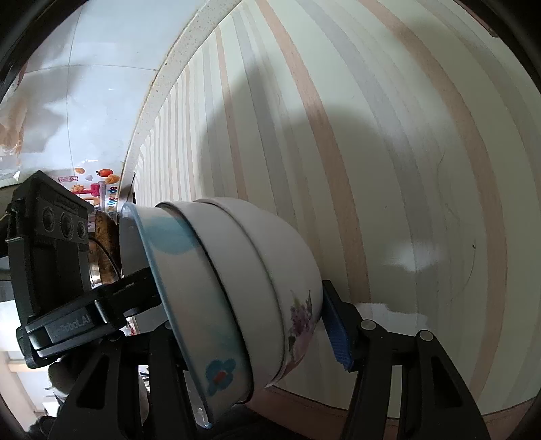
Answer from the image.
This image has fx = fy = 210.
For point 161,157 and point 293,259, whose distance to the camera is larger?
Point 161,157 is further.

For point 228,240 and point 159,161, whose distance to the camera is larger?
Point 159,161 is further.

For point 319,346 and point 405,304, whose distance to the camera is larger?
Point 319,346 is further.

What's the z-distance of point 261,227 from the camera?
About 3.3 inches.

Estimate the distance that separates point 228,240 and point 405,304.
Around 3.7 inches.

